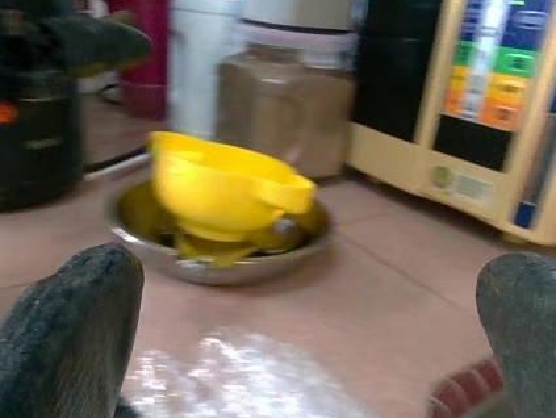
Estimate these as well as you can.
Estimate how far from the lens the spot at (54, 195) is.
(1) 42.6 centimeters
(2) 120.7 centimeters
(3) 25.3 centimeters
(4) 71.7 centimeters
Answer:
1
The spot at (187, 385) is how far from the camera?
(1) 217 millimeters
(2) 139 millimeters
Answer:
1
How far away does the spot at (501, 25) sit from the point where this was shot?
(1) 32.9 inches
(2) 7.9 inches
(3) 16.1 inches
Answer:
3
